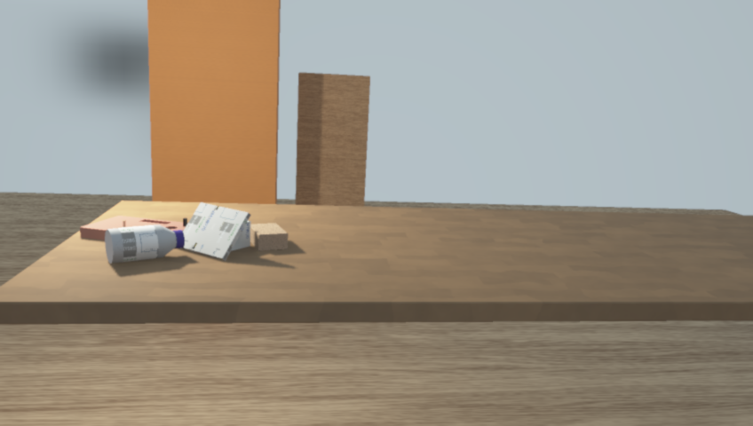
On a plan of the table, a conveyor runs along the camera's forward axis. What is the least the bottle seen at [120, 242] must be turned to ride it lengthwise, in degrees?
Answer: about 54 degrees
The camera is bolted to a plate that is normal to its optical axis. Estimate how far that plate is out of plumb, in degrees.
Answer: about 12 degrees
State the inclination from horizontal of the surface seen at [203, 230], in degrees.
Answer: about 50 degrees
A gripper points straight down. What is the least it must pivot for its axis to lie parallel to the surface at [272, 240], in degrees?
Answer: about 0 degrees
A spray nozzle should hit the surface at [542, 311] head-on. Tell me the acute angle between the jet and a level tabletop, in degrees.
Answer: about 0 degrees
